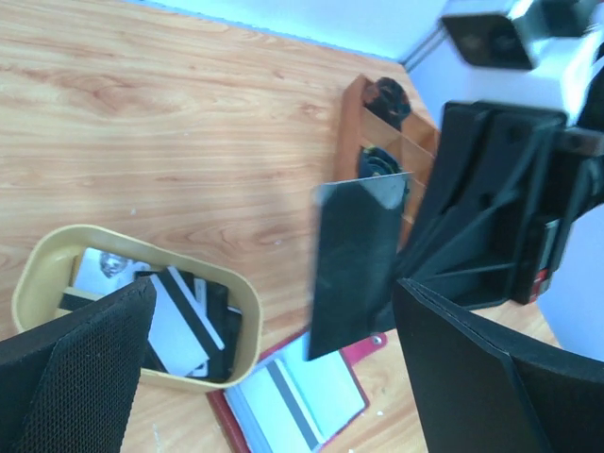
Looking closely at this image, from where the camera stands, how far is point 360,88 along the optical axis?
0.65 m

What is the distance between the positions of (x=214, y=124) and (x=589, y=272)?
0.71m

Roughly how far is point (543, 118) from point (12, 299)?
1.105ft

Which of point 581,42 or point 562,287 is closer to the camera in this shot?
point 581,42

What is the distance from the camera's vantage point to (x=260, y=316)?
36.2cm

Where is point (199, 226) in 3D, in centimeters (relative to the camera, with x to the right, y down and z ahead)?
(-10.7, 0.0, 41.9)

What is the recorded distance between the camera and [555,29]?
0.19m

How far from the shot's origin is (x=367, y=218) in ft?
0.59

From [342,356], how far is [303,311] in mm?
63

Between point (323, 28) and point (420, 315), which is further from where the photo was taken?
point (323, 28)

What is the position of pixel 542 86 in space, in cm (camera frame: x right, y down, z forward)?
(11.6, -6.8, 20.4)

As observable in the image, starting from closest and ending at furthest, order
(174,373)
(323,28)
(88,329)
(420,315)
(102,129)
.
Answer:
(88,329) → (420,315) → (174,373) → (102,129) → (323,28)

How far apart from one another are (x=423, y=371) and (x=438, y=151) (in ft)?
0.46

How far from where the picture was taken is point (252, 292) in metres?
0.37

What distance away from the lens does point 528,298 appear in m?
0.22

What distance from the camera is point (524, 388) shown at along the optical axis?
0.07 m

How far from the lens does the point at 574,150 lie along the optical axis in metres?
0.20
